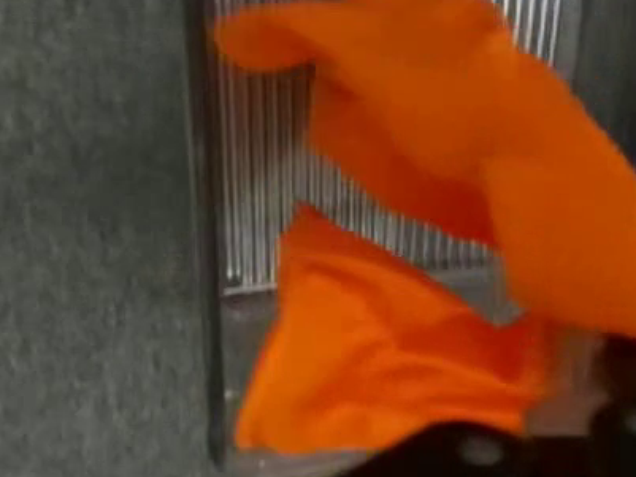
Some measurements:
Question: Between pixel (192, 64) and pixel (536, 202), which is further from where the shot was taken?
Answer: It's pixel (192, 64).

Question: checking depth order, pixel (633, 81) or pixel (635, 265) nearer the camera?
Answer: Looks like pixel (635, 265).

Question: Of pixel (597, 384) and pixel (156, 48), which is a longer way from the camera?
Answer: Pixel (156, 48) is further away.

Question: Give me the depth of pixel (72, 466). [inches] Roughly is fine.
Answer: About 12 in from the camera.

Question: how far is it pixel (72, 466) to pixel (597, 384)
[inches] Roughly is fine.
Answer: They're about 7 in apart.

